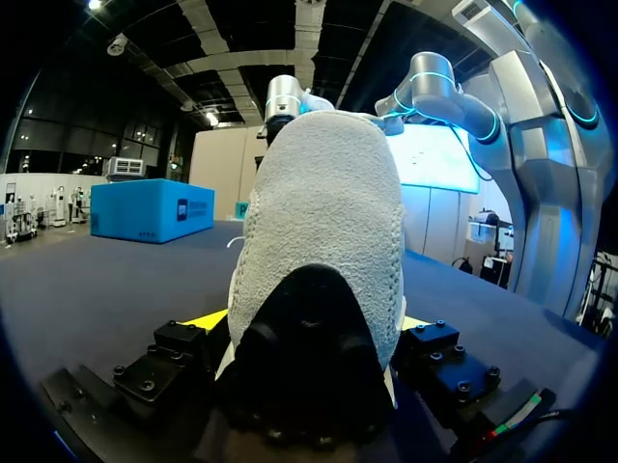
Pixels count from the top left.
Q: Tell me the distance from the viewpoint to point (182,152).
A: About 193.0 in.
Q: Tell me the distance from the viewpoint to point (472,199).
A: About 88.7 in.
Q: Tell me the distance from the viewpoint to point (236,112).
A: About 201.2 in.
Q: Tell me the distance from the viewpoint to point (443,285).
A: About 10.0 in.
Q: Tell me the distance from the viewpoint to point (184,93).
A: About 149.3 in.
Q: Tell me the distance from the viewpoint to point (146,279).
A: About 7.3 in.
